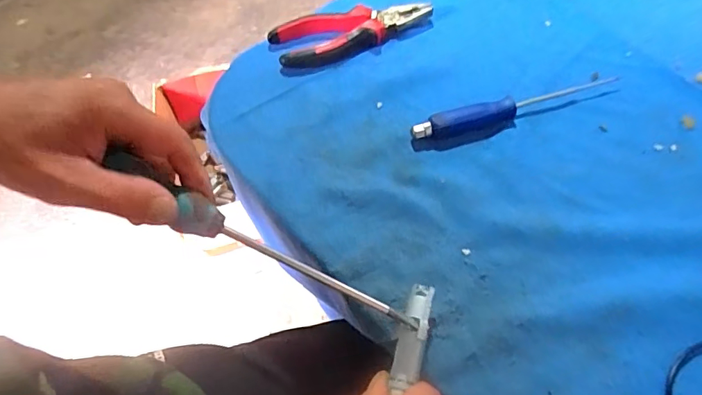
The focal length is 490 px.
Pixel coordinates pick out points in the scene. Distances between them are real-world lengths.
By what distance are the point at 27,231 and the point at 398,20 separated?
1.034 meters

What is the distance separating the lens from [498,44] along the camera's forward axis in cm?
48.4

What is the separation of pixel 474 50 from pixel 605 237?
215 millimetres

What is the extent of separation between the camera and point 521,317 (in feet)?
1.114

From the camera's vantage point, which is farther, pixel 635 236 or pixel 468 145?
pixel 468 145

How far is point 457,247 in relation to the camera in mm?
370

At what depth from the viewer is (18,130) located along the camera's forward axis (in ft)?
0.823

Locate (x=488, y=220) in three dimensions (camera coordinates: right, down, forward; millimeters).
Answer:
(104, 17, 380)

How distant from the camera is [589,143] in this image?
418mm

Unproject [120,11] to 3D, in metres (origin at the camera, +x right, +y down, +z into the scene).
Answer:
(-0.786, -0.634, 1.653)

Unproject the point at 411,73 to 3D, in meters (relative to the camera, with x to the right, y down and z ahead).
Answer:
(0.056, -0.117, 0.468)

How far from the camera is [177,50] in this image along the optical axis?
4.737ft

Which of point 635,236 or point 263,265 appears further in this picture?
point 263,265

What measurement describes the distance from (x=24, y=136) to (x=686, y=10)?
582 mm

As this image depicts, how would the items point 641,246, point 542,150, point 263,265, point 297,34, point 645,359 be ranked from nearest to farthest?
point 645,359 < point 641,246 < point 542,150 < point 297,34 < point 263,265

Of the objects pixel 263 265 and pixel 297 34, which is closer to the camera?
pixel 297 34

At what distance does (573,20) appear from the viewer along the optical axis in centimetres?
50.0

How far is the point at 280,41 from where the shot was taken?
498mm

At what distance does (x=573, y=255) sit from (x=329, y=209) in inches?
7.23

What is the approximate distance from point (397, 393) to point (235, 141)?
0.825 ft

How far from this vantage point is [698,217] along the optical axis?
37.9 cm

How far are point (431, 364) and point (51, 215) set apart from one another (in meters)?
1.081

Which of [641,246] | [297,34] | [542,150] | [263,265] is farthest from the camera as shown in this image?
[263,265]
